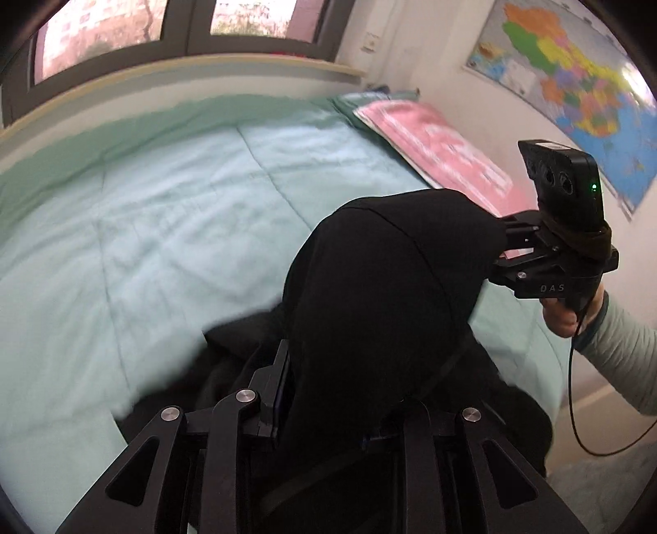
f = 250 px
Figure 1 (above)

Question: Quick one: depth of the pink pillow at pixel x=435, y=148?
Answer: 649 millimetres.

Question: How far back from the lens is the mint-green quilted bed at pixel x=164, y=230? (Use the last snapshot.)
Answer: 343 millimetres.

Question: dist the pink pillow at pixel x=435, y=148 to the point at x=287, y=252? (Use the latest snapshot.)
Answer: 593 millimetres.

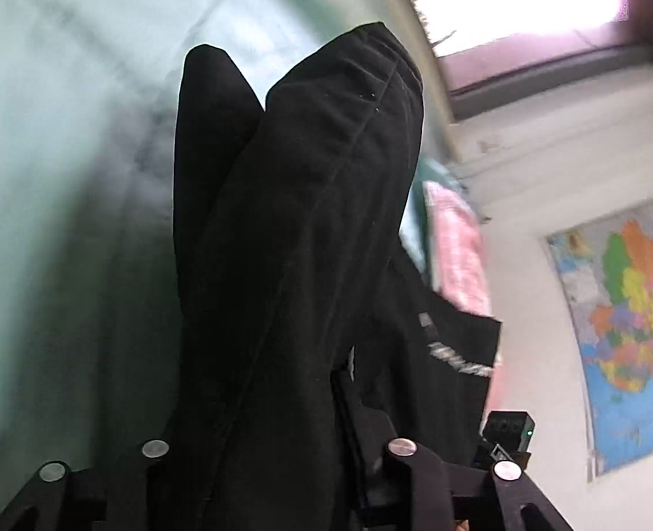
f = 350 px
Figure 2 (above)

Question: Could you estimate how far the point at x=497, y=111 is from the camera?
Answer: 1093 millimetres.

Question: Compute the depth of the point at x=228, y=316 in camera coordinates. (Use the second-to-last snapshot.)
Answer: 304 millimetres.

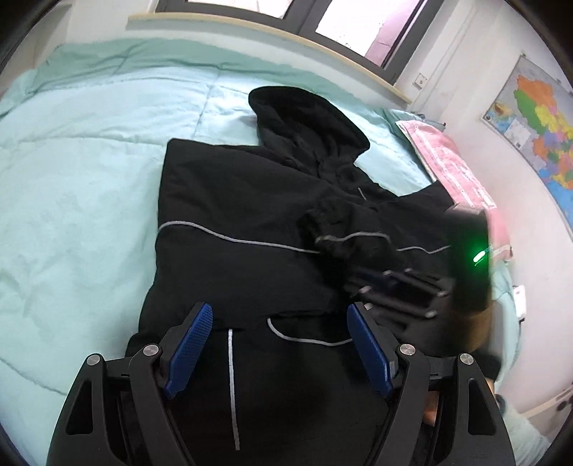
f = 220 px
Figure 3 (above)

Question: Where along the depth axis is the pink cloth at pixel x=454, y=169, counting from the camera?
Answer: 663 millimetres.

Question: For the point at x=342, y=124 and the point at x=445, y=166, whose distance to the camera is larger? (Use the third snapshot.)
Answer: The point at x=445, y=166.

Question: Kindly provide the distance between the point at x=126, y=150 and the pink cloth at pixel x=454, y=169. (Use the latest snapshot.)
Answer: 1030 millimetres.

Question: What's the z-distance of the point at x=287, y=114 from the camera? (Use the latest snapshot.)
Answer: 413 millimetres.

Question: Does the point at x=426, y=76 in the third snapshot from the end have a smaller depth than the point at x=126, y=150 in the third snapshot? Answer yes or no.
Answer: No.

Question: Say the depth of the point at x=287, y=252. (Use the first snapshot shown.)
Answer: 392 millimetres.

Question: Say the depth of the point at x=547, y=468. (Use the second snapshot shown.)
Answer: 854 millimetres.

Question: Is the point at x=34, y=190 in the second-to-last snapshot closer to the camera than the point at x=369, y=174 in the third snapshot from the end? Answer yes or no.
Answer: Yes.

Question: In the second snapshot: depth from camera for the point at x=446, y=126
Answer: 1042 millimetres.

